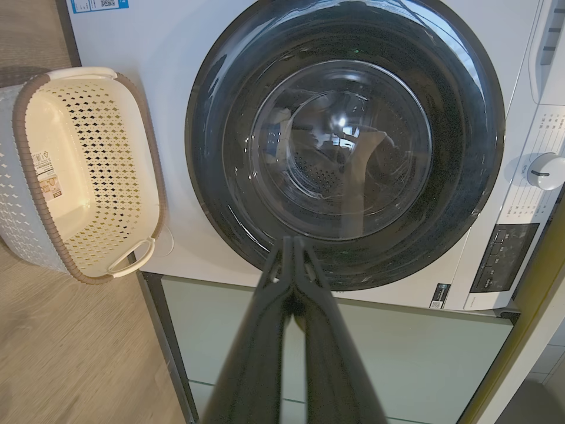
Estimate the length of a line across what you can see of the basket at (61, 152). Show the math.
Actual span ~ 27.0 cm
Edges: (37, 76), (102, 282)
Apparent span = sqrt((102 - 37)**2 + (282 - 76)**2) = 216 px
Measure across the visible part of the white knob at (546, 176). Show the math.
Actual span ~ 5.2 cm
Edges: (541, 189), (556, 154)
Apparent span = sqrt((556 - 541)**2 + (189 - 154)**2) = 38 px
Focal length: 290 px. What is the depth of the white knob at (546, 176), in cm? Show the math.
Depth = focal length * actual span / apparent span = 290 * 5.2 / 38 = 39.7 cm
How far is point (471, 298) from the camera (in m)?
0.520
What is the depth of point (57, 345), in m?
0.493
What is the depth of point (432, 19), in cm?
34.1
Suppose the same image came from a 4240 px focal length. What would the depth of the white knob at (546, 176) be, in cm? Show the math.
Depth = focal length * actual span / apparent span = 4240 * 5.2 / 38 = 580.2 cm
